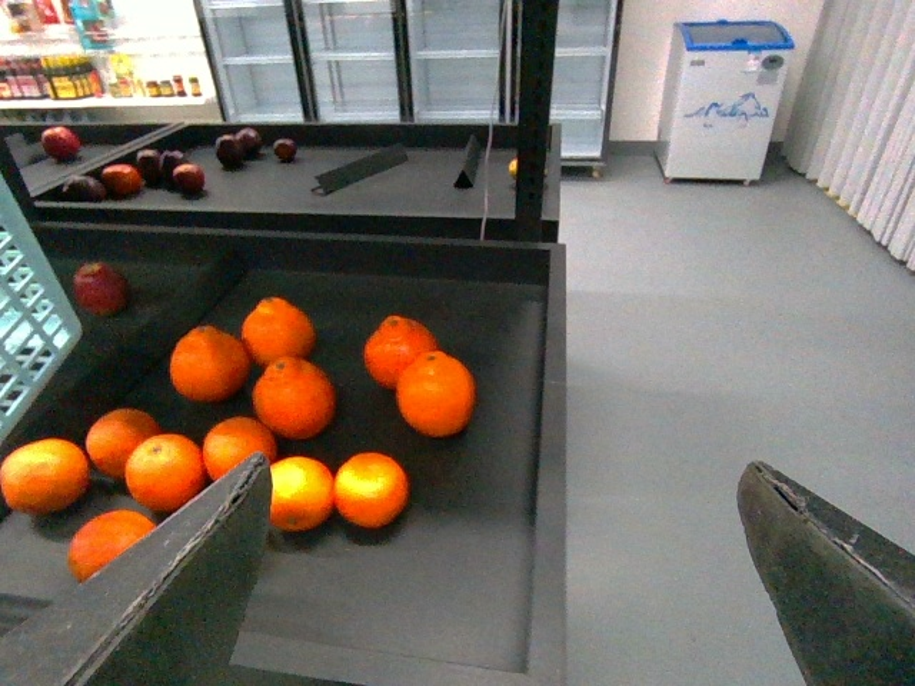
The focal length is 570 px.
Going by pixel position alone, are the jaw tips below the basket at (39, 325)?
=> Yes.
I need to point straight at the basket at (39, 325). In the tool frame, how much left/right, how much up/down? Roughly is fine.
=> Move 315 mm left and 121 mm down.
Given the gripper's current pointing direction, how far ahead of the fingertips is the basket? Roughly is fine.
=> Estimated 288 mm.
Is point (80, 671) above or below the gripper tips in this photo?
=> Point (80, 671) appears below the gripper tips in the photo.
